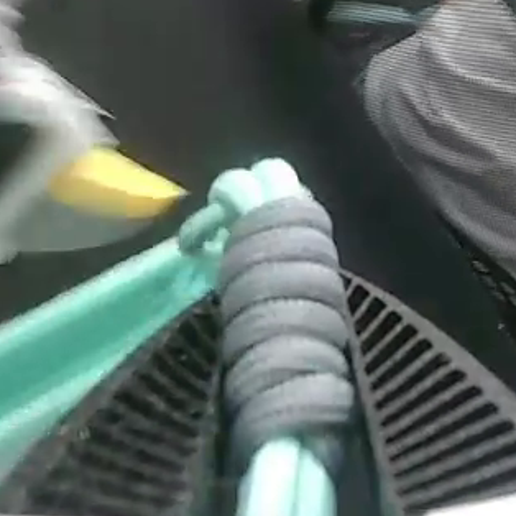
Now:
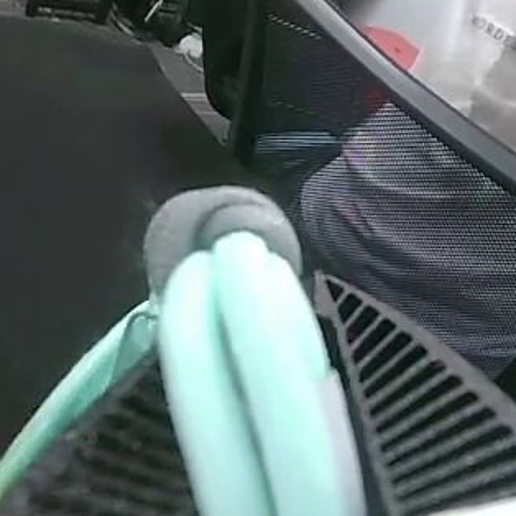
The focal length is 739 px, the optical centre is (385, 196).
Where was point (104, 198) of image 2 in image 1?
[170, 47]
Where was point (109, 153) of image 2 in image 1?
[179, 0]
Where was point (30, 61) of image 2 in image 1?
out of view
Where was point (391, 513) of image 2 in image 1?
on the gripper
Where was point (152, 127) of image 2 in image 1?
out of view
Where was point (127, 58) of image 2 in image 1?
out of view
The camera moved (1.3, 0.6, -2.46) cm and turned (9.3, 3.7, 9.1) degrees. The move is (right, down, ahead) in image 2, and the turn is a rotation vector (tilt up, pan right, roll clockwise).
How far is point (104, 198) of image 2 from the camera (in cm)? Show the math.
Same point in image 1: (170, 47)
Lens distortion: small
Corrected for the turn = (170, 47) rotated by (-9.3, -3.7, -9.1) degrees = (109, 206)
Parallax in y = 206 - 198 = 8 px, too small to triangulate
Estimated depth ≈ 50.9 cm
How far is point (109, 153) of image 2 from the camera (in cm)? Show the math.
Same point in image 1: (179, 0)
Lens distortion: small
Corrected for the turn = (179, 0) rotated by (-9.3, -3.7, -9.1) degrees = (114, 159)
Parallax in y = 159 - 153 = 6 px, too small to triangulate
Estimated depth ≈ 54.5 cm
